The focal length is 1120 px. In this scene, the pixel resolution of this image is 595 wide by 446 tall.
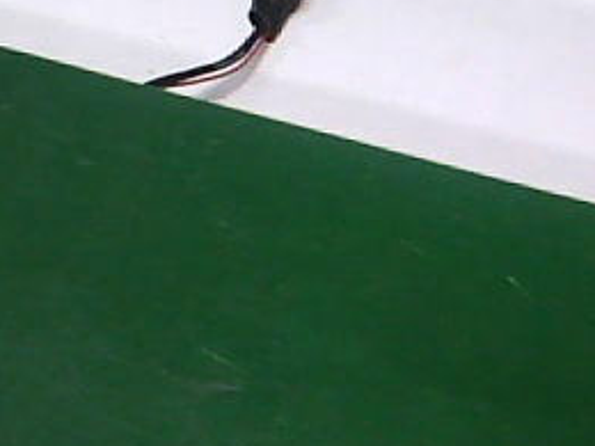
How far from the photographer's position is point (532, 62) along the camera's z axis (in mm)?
434

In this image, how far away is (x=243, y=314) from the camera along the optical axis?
11.89 inches

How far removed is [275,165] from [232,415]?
80mm

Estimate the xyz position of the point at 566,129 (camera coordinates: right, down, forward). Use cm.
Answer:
(10.0, -3.5, 41.4)

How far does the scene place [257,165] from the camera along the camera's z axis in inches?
12.99

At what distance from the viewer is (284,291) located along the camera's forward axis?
0.305m

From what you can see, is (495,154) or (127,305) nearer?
(127,305)

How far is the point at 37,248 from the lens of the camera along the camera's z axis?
12.63 inches

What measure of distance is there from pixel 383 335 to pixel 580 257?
0.059 m

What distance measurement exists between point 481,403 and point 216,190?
10.0 centimetres

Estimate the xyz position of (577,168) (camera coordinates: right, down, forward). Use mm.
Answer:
(101, -20, 402)

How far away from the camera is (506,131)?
41.5cm

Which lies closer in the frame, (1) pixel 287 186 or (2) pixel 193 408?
(2) pixel 193 408

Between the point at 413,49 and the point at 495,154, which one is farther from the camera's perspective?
the point at 413,49

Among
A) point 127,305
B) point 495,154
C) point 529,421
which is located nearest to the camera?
point 529,421

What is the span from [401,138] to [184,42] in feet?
0.323

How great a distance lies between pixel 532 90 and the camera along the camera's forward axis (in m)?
0.426

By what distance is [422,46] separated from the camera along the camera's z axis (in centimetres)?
44.4

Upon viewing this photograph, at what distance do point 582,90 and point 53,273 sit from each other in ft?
0.708

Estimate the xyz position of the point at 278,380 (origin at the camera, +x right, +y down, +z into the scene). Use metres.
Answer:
(-0.005, 0.041, 0.290)

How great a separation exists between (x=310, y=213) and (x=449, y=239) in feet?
0.132

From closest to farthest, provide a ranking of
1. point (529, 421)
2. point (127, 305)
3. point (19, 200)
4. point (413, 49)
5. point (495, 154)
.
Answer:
point (529, 421)
point (127, 305)
point (19, 200)
point (495, 154)
point (413, 49)

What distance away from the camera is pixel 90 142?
341mm
